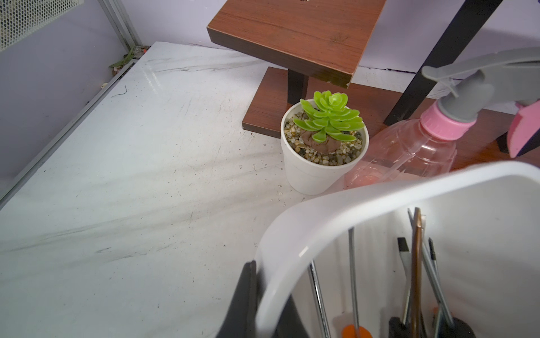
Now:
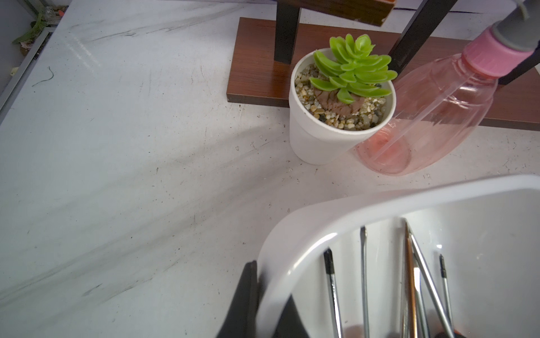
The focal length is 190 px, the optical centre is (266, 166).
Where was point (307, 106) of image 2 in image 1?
[292, 140]
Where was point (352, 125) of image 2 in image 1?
[326, 161]
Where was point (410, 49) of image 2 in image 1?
[407, 109]
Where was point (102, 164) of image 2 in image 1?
[138, 159]
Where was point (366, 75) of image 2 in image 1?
[336, 123]
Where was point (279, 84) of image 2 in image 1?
hidden
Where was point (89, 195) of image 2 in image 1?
[123, 180]
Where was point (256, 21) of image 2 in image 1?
[280, 70]
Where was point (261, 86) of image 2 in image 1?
[272, 121]
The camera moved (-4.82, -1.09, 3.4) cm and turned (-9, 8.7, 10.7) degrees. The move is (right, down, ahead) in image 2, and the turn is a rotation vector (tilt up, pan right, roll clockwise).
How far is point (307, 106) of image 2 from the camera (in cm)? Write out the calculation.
Match in image 1: (292, 140)
Lens distortion: small
Without the rotation = (292, 140) rotated by (9, -8.7, -10.7) degrees = (255, 107)
Disparity in x = 255 - 307 = -52 px
Pixels from centre = 255 - 266 = -11 px
Depth = (focal length * move right - pixels from centre * move ahead) / disparity = (190 * (-4.82) - (-11) * 3.4) / (-52) = (-915.8 - (-37.4)) / (-52) = -878.4 / (-52) = 16.9 cm
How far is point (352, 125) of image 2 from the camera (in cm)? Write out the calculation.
Match in image 1: (326, 161)
Lens distortion: small
Without the rotation = (326, 161) rotated by (9, -8.7, -10.7) degrees = (292, 123)
Disparity in x = 292 - 352 = -60 px
Pixels from centre = 292 - 266 = 26 px
Depth = (focal length * move right - pixels from centre * move ahead) / disparity = (190 * (-4.82) - 26 * 3.4) / (-60) = (-915.8 - 88.4) / (-60) = -1004.2 / (-60) = 16.7 cm
